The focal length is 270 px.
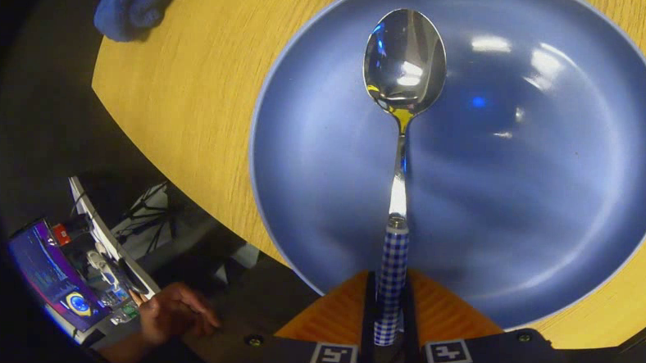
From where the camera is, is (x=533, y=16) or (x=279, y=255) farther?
(x=279, y=255)

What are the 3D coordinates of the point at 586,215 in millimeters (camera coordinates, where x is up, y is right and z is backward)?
(-22, 125, -83)

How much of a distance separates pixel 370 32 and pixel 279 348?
0.448ft

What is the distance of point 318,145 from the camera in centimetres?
12.8

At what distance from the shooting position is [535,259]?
0.327ft

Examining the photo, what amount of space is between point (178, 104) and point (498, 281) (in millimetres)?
259

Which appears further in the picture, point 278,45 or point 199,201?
point 199,201

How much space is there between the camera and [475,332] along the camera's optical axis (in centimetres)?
6.8

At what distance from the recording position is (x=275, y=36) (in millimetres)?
133

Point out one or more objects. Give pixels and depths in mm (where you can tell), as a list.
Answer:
- lit screen (53, 272)
- blue plate (553, 190)
- spoon (403, 99)
- wooden counter (208, 67): 163 mm

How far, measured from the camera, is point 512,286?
0.344 ft

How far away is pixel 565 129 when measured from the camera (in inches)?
3.26

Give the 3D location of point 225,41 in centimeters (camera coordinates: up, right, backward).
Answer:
(10.3, -7.2, -14.9)

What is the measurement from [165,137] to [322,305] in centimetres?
20.7

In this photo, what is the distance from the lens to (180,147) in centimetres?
20.3

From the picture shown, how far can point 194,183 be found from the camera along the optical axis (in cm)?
20.8

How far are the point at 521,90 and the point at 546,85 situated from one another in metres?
0.013
